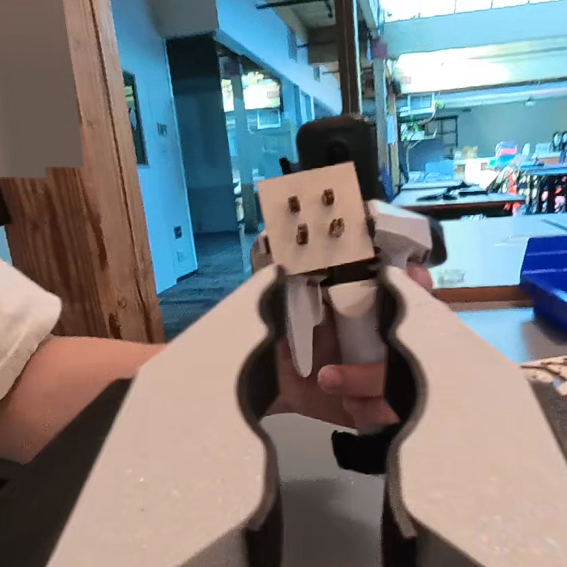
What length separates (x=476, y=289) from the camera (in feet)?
2.799

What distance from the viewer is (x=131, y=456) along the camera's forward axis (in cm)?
8.0

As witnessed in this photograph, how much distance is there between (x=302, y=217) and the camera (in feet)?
0.579

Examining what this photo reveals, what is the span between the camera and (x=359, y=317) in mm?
269

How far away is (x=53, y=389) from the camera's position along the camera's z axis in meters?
0.397

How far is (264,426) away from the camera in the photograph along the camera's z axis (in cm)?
49.0

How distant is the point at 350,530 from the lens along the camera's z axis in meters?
0.326
